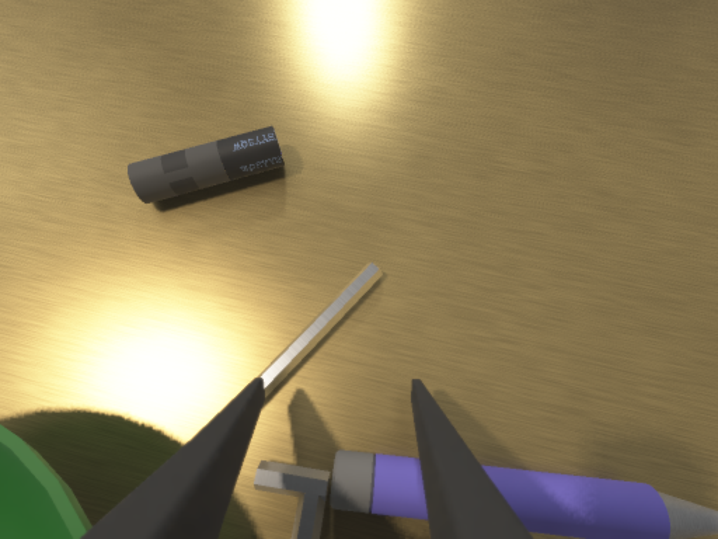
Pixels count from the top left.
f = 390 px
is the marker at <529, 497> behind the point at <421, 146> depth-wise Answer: no
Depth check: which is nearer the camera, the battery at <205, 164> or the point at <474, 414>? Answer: the point at <474, 414>
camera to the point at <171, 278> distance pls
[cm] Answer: ~16.8 centimetres
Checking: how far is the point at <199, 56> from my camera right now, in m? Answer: ~0.215 metres
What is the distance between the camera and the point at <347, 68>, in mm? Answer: ~210 millimetres
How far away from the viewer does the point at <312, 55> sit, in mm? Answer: ~214 millimetres
